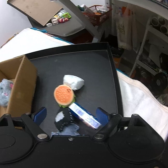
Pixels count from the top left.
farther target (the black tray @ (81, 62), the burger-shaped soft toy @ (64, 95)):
black tray
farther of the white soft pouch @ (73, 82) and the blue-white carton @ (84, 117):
white soft pouch
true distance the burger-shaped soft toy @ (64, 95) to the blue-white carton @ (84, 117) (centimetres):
7.5
